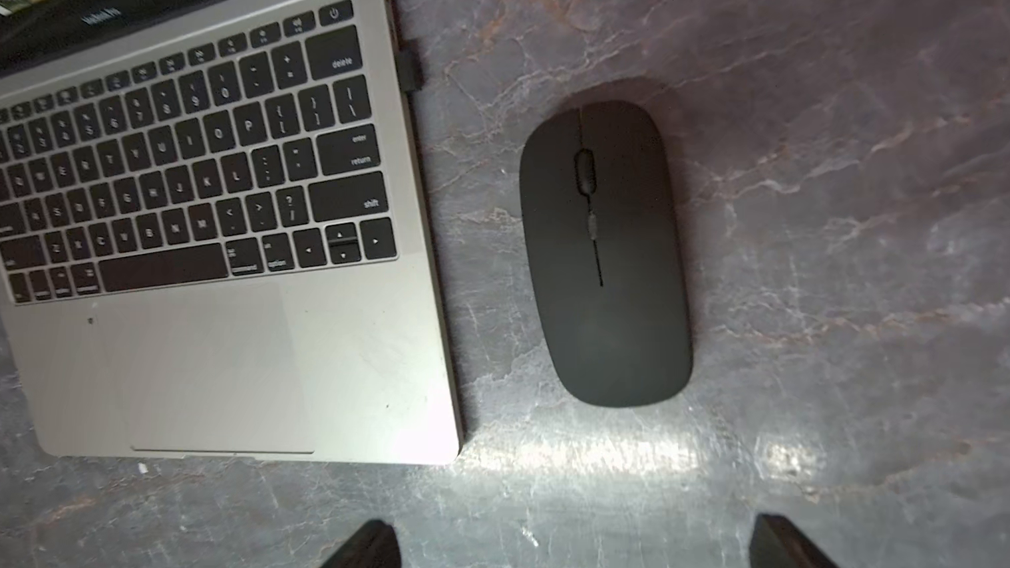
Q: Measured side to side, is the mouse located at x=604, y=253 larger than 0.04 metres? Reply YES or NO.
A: YES
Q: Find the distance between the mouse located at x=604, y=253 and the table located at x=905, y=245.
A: 0.106 metres
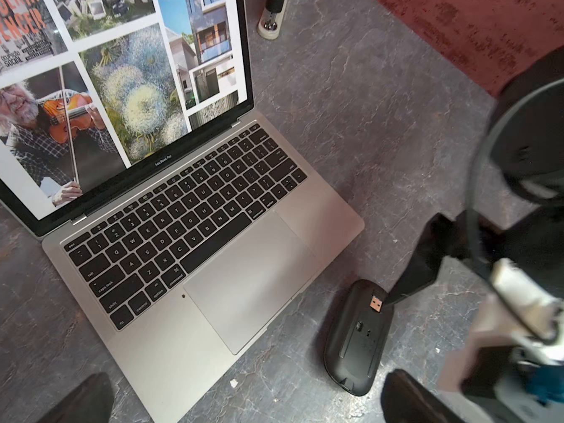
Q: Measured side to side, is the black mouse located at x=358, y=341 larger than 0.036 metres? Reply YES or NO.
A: YES
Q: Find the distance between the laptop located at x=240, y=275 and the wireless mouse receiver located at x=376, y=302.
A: 0.150 metres
